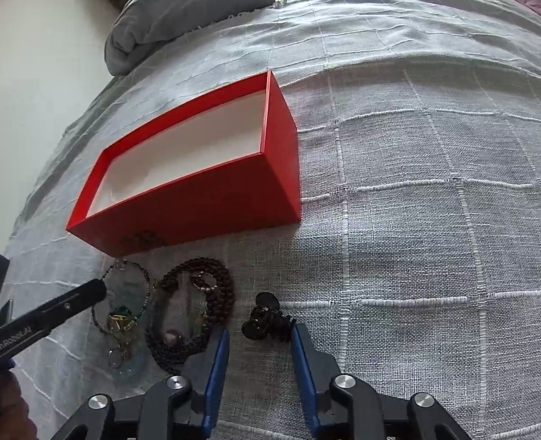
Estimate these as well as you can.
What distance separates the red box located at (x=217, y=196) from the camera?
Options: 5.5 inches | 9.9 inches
5.5 inches
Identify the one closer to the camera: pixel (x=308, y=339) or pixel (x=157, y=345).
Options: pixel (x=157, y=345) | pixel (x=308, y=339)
pixel (x=308, y=339)
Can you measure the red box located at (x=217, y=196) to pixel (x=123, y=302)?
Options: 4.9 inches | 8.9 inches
4.9 inches
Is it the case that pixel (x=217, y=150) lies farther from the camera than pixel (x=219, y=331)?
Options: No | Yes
Yes
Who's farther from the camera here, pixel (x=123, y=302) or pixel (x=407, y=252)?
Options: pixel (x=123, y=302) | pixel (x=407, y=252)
pixel (x=123, y=302)
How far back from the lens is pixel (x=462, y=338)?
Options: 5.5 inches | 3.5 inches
3.5 inches
